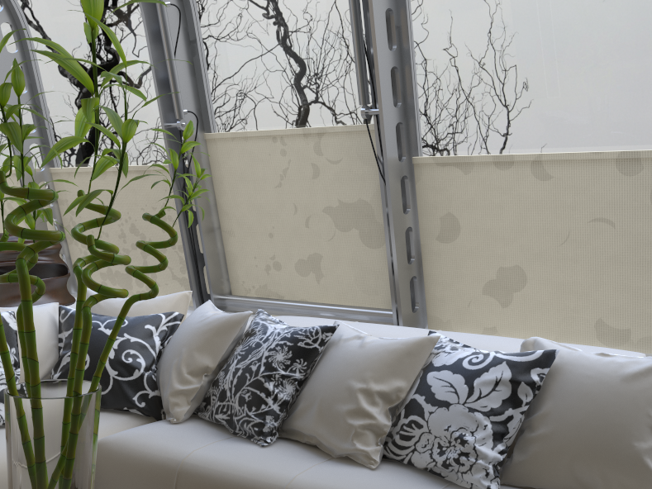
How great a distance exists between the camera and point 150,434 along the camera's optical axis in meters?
2.86

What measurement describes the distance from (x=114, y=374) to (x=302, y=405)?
0.90m

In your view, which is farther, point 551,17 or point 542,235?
point 542,235

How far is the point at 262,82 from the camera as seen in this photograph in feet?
14.9

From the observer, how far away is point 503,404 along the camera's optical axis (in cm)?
245

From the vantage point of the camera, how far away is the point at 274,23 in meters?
4.38

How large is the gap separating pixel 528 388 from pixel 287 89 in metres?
2.63

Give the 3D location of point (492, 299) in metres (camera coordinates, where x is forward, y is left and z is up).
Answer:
(4.09, -0.93, -0.31)

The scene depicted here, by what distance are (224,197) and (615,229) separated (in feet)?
8.03

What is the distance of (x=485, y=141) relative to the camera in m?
3.92

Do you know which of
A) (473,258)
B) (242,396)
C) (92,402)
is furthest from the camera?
(473,258)

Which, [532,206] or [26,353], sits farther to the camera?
[532,206]

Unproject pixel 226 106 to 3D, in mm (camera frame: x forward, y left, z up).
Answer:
(4728, 638, 885)

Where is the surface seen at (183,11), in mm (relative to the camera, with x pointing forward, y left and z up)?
(4638, 895, 1464)

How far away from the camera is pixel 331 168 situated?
4379 millimetres

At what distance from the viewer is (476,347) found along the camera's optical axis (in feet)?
10.0

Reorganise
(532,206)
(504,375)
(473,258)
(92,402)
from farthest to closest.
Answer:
(473,258), (532,206), (504,375), (92,402)

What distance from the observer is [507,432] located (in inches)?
95.3

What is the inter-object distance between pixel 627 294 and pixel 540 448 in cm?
162

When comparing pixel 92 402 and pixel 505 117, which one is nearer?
pixel 92 402

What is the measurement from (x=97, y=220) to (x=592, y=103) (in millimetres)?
2681

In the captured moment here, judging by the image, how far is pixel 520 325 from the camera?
406 cm

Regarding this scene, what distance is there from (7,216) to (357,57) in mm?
2667
